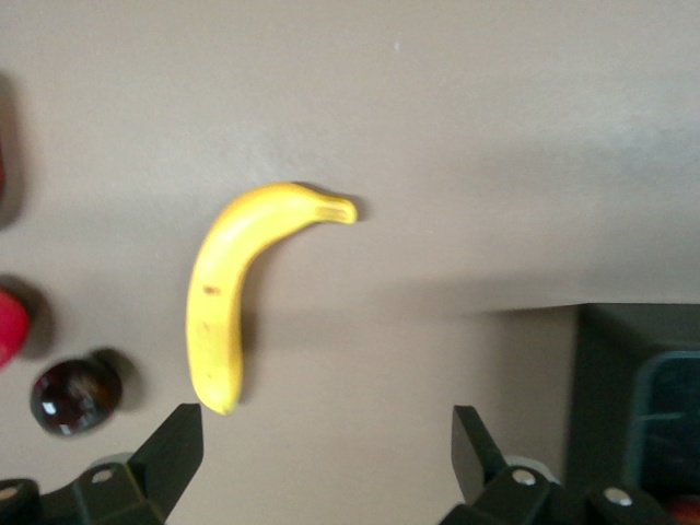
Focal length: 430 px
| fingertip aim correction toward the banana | 40 millimeters left, 89 millimeters up |
